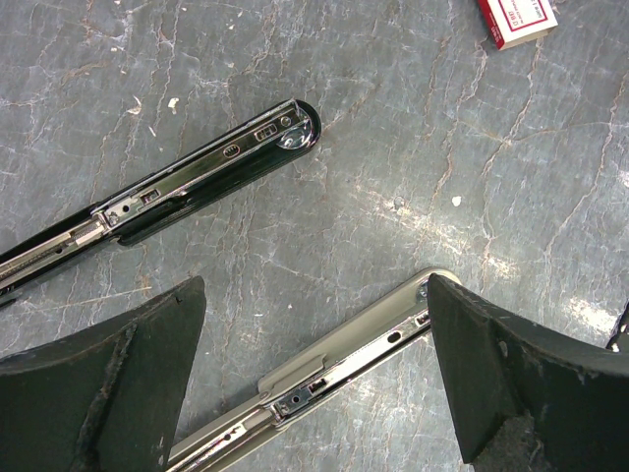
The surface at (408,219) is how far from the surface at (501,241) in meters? 0.069 m.
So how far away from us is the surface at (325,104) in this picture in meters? 0.262 m.
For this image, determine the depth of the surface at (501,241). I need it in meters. 0.272 m.
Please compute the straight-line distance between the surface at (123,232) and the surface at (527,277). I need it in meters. 0.272 m.
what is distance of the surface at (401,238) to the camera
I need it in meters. 0.266 m.
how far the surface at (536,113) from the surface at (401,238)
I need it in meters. 0.133 m.
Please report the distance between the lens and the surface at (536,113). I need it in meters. 0.274 m.
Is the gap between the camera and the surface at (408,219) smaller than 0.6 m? Yes.
